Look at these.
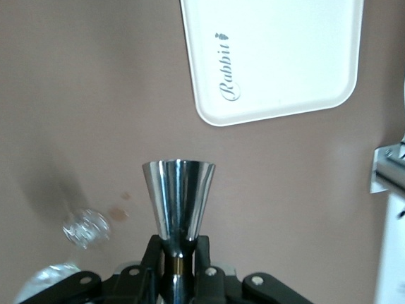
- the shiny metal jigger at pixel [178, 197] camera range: 5 in.
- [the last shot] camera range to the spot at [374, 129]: 16 in.
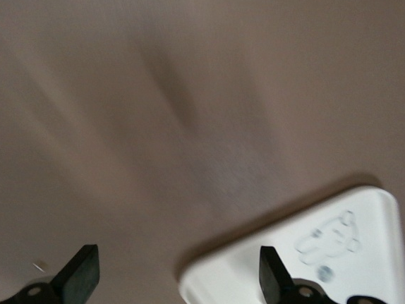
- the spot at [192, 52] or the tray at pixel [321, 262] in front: The spot at [192, 52].
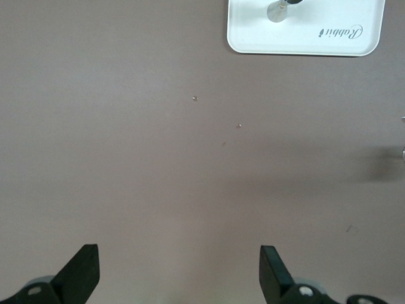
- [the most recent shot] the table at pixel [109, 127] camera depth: 24 in.
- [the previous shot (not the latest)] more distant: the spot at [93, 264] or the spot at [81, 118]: The spot at [81, 118].
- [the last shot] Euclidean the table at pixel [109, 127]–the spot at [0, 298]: 21 in.
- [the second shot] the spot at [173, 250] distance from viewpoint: 10 in.
